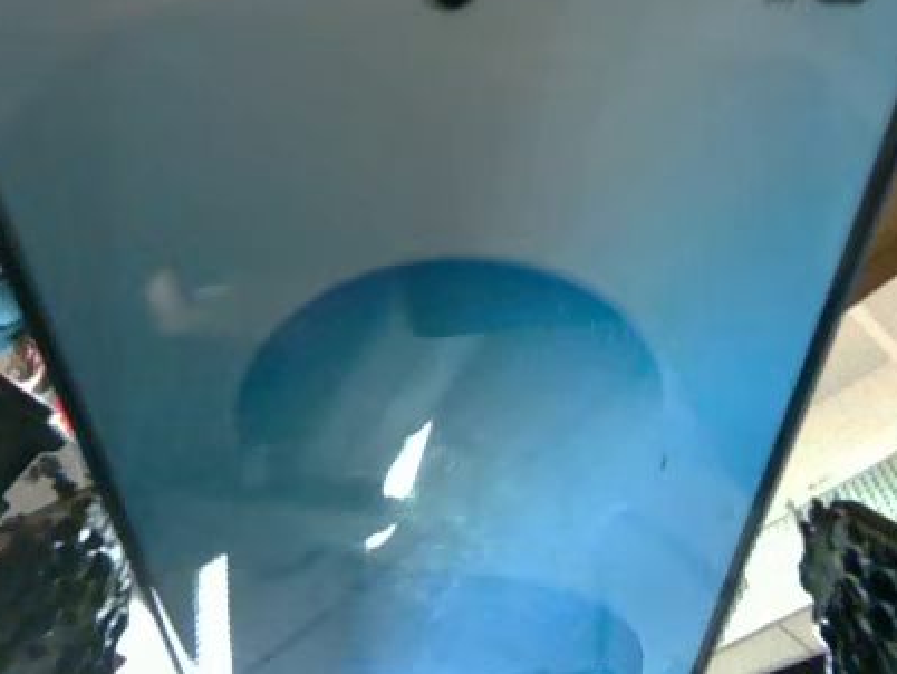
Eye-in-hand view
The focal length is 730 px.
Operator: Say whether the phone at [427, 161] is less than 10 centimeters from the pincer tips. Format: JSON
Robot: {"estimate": true}
